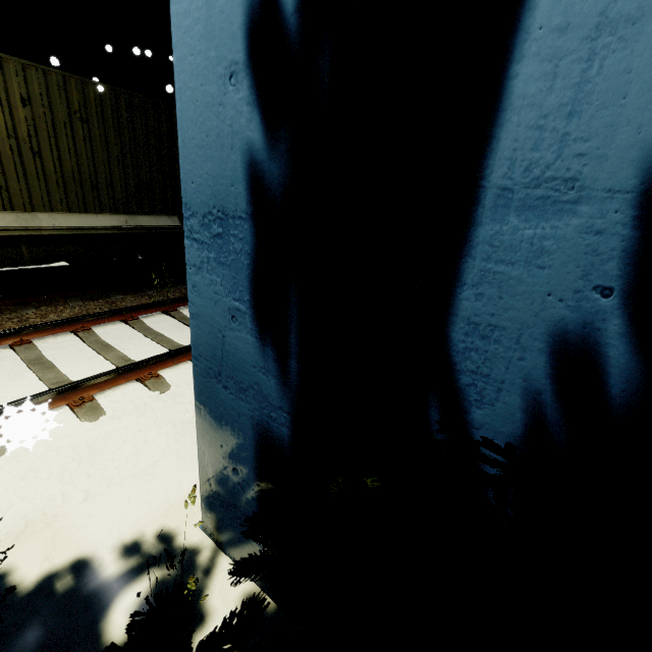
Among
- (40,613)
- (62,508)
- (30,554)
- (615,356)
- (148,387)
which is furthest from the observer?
(148,387)

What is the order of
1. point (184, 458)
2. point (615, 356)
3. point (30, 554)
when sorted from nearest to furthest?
point (615, 356), point (30, 554), point (184, 458)

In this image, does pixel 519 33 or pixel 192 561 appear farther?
pixel 192 561

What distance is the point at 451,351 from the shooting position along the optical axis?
5.24ft

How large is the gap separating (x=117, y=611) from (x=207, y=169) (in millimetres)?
2755

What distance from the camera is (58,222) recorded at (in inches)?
245

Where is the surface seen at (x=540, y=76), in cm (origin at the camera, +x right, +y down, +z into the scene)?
(77, -89, 116)

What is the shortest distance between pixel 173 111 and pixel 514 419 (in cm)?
909

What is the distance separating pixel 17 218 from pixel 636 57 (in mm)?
8076

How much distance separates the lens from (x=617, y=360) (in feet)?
4.04

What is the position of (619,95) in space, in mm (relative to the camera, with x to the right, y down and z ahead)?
(958, -752, 1062)

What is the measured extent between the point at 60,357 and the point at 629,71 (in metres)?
6.10

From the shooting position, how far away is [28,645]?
1910mm

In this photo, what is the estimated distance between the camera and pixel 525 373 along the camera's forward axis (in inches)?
56.2

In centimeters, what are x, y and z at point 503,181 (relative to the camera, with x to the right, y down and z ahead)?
(71, -58, 130)

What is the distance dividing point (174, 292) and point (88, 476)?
586 centimetres

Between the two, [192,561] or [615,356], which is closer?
[615,356]

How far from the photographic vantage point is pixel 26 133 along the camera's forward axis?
5.66 metres

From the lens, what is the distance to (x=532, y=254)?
1.31 meters

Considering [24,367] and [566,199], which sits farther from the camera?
[24,367]

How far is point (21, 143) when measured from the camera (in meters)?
5.65

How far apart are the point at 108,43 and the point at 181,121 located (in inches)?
494

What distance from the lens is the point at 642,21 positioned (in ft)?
3.27
